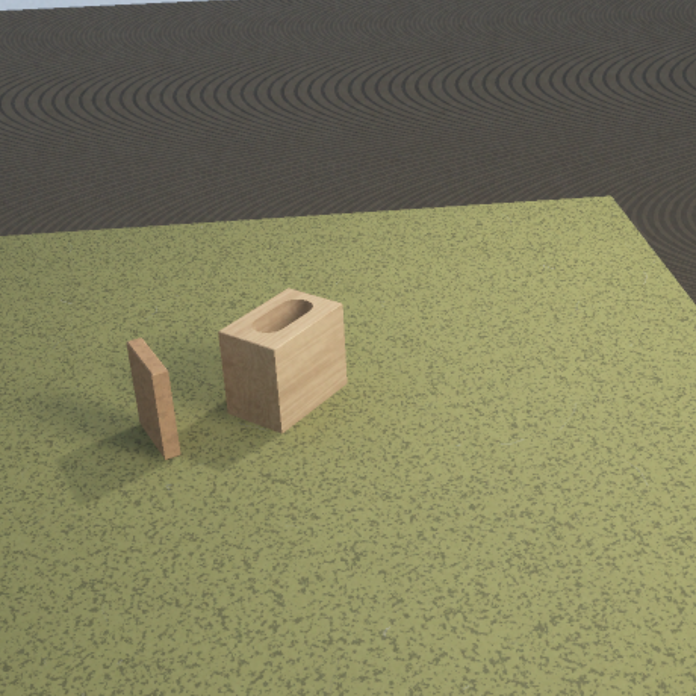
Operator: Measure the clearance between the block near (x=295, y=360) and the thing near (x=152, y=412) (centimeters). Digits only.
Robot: 4
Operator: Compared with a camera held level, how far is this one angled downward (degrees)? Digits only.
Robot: 30
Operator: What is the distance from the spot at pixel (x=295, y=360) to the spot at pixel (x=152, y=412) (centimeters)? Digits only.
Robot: 9
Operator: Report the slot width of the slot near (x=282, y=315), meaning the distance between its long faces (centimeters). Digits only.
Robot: 2
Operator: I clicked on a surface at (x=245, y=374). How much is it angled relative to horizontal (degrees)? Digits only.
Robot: 90
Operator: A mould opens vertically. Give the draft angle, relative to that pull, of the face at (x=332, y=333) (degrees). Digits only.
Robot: 0
